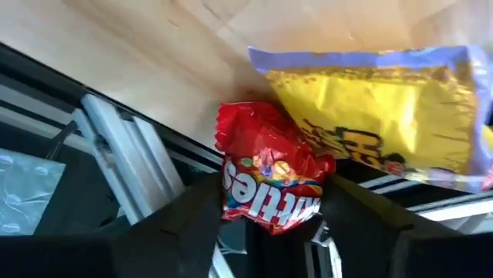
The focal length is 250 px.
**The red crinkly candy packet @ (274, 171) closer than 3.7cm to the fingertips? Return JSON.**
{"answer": true}

